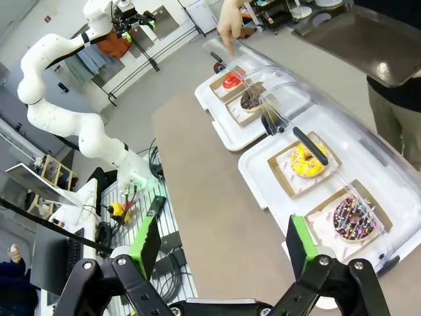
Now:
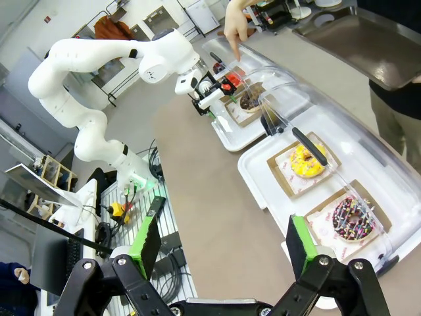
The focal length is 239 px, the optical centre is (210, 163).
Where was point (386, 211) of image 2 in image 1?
[387, 211]
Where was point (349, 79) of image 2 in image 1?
[350, 79]
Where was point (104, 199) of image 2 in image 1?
[105, 198]
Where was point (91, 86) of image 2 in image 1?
[91, 85]
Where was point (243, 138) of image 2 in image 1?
[243, 138]
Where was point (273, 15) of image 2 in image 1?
[274, 15]
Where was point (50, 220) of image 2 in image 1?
[50, 220]
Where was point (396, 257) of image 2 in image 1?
[397, 257]
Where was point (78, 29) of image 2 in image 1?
[79, 28]
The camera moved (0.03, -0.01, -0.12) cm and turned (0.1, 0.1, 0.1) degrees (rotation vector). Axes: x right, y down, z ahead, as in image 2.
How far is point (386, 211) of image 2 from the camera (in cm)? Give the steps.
Same point in image 1: (387, 211)
Lens distortion: too large to triangulate
Depth ≈ 38.5 cm
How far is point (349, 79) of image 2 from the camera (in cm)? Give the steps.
Same point in image 1: (350, 79)
Lens distortion: too large to triangulate
Depth ≈ 177.1 cm
